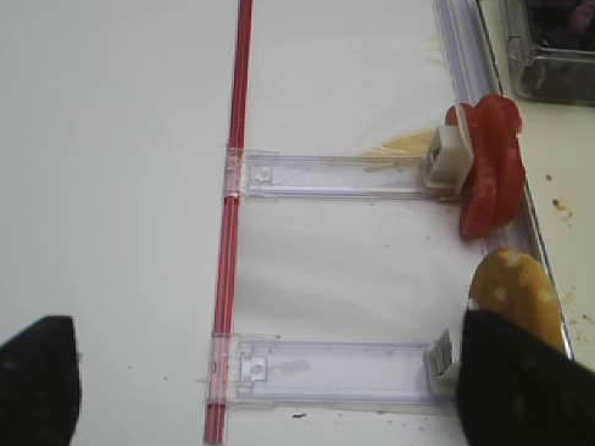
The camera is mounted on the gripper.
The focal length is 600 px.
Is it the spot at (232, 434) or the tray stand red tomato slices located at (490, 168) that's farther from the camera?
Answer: I'd go with the tray stand red tomato slices located at (490, 168).
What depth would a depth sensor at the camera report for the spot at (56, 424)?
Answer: It's roughly 107 millimetres from the lens.
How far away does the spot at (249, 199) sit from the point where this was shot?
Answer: Looks like 395 millimetres.
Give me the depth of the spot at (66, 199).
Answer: About 389 millimetres from the camera.
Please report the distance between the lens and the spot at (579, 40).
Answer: Somewhere near 446 millimetres.
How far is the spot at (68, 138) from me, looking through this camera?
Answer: I'd estimate 416 millimetres.
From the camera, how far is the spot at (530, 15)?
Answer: The camera is 429 millimetres from the spot at (530, 15).
